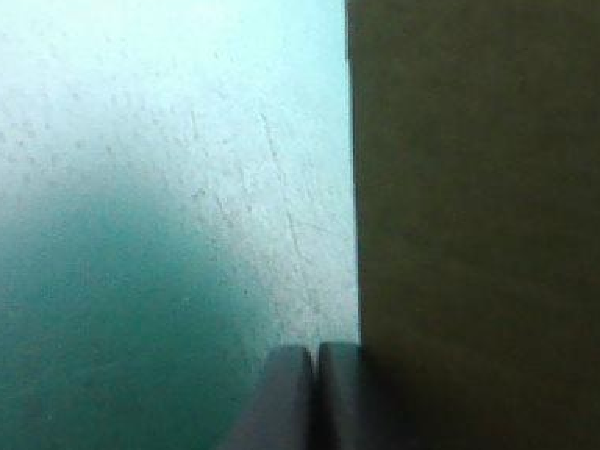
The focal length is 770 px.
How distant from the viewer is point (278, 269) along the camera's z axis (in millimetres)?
375

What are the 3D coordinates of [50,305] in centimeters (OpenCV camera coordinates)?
(-9.4, 3.0, 29.6)

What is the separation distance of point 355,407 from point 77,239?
0.235m

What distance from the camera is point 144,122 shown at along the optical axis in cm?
34.4

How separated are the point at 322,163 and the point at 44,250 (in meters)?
0.167

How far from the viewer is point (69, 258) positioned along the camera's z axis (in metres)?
0.305

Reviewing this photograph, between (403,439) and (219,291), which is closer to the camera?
(403,439)

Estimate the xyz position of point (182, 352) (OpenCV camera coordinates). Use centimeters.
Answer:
(-4.9, 5.3, 32.7)

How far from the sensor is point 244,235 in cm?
36.6

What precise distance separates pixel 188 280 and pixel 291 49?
0.155 m

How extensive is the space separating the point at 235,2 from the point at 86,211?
0.499ft

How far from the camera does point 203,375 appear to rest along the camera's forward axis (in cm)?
33.1

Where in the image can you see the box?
(582,238)

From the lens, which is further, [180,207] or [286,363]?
[180,207]

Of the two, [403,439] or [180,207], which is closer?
[403,439]

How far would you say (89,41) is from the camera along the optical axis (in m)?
0.336

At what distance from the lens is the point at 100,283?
31.2cm

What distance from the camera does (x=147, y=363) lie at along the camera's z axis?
12.41 inches
